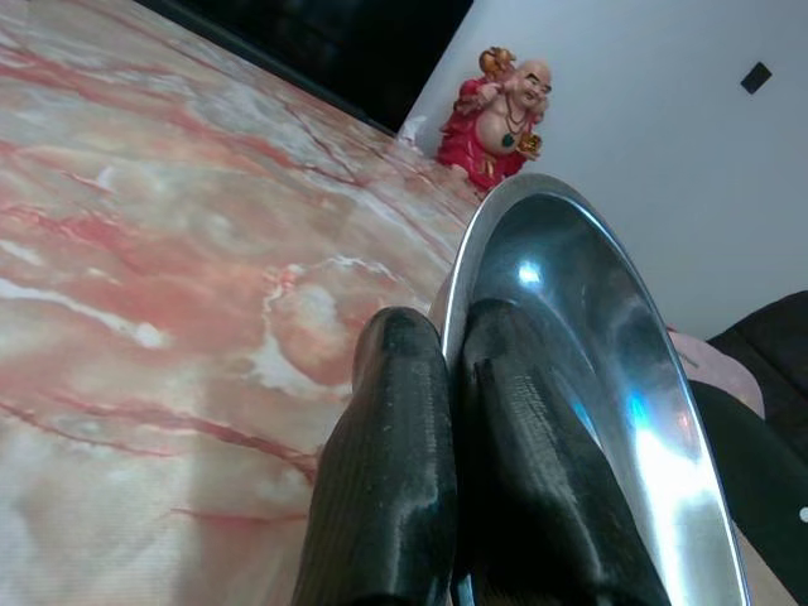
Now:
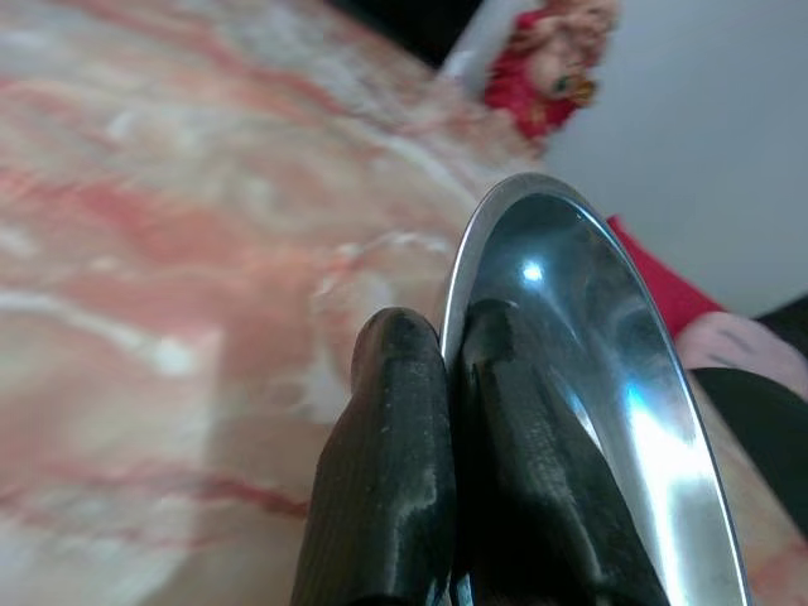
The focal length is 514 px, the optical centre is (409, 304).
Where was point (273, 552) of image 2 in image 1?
[228, 466]
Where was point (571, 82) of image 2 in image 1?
[518, 137]
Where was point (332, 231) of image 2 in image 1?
[283, 255]
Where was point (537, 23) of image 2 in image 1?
[481, 88]
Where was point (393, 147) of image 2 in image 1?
[341, 193]
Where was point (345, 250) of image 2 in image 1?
[294, 268]
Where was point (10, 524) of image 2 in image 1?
[34, 430]
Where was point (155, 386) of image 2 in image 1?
[137, 354]
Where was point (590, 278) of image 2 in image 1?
moved
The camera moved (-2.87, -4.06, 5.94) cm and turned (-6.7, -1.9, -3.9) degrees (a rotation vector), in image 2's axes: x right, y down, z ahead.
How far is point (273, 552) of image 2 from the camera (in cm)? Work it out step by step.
In image 1: (228, 466)
Lens distortion: small
With the camera's turn undone = (228, 466) rotated by (6.7, 1.9, 3.9) degrees = (243, 389)
Shift in y = 389 - 552 = -163 px
Pixels from centre = 389 - 304 = 85 px
Depth = (focal length * move down - pixels from centre * move ahead) / shift = (514 * (-4.06) - 85 * 5.94) / (-163) = (-2086.84 - 504.9) / (-163) = -2591.74 / (-163) = 15.9 cm
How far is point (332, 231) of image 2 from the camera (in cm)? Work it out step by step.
In image 1: (283, 255)
Lens distortion: small
With the camera's turn undone = (283, 255) rotated by (6.7, 1.9, 3.9) degrees = (304, 186)
Shift in y = 186 - 231 = -45 px
Pixels from centre = 186 - 304 = -118 px
Depth = (focal length * move down - pixels from centre * move ahead) / shift = (514 * (-4.06) - (-118) * 5.94) / (-45) = (-2086.84 - (-700.92)) / (-45) = -1385.92 / (-45) = 30.8 cm
